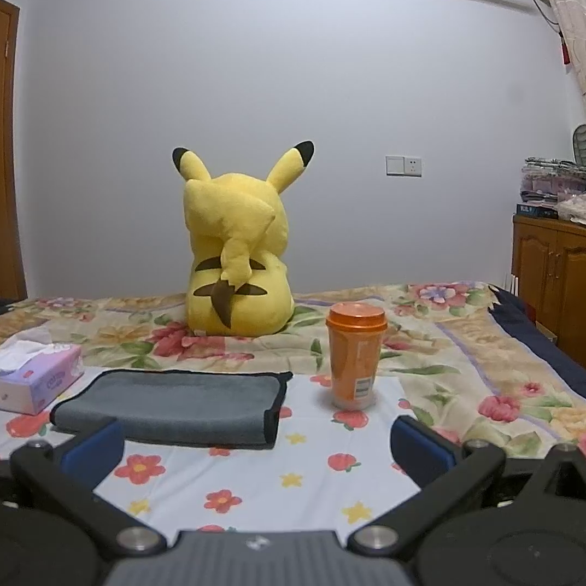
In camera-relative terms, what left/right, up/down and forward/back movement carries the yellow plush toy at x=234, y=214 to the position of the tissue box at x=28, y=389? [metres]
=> Left by 0.275 m, down by 0.308 m, back by 0.279 m.
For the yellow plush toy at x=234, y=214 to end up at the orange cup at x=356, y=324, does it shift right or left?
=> Right.
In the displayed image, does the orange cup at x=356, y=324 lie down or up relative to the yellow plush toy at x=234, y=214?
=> Down.
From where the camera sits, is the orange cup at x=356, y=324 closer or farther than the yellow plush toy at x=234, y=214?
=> Closer.
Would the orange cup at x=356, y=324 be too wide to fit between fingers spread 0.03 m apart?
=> Yes.
